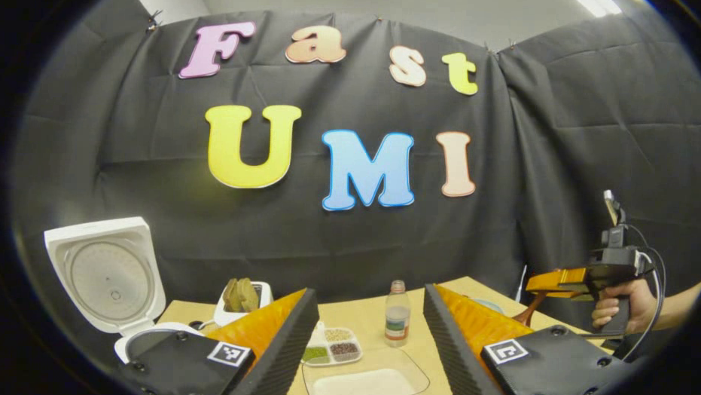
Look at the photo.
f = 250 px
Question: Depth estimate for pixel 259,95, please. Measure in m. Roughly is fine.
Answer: 0.78 meters.

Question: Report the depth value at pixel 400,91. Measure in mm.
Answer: 890 millimeters.

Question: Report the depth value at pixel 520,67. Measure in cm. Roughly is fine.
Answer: 83 centimeters.

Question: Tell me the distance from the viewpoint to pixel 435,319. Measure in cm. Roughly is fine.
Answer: 11 centimeters.

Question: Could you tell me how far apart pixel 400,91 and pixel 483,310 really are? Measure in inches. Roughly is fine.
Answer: 39 inches.

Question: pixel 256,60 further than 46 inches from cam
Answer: Nope.

